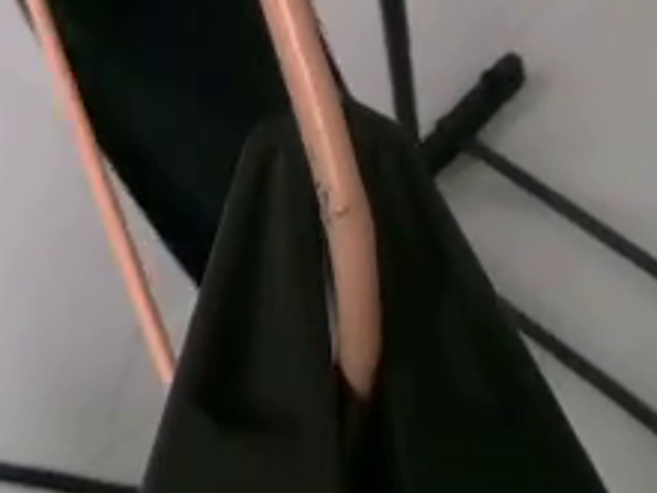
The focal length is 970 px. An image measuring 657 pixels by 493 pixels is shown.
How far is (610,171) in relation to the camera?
1.19m

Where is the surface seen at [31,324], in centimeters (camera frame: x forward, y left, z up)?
(121.1, 37.8, -9.9)

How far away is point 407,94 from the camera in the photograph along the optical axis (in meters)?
1.03

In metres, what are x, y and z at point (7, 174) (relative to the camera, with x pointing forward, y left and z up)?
(1.306, 0.447, 0.099)

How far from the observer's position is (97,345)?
1189 millimetres

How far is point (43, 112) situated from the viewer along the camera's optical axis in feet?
4.40

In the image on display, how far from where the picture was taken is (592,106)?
1232 mm

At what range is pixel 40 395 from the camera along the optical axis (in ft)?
3.84

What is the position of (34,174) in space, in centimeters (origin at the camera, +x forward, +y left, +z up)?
(130.2, 40.7, 9.8)

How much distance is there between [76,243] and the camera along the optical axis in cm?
125.3

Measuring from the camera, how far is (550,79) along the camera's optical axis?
125.7cm

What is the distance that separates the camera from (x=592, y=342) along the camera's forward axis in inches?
43.91
